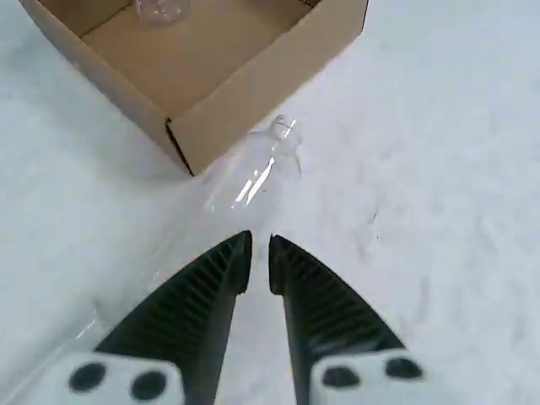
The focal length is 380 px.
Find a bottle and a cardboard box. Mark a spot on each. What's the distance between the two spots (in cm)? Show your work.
Bottle: pixel (154, 12), depth: about 27.8 cm
Cardboard box: pixel (196, 80), depth: about 25.5 cm
Offset across the image: about 6.7 cm
Depth offset = 27.8 - 25.5 = 2.3 cm
Straight-line distance = sqrt(offset across the image^2 + depth offset^2) = sqrt(6.7^2 + 2.3^2) = 7.1 cm
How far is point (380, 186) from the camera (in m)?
0.212
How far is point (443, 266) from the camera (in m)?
0.190
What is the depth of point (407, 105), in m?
0.236
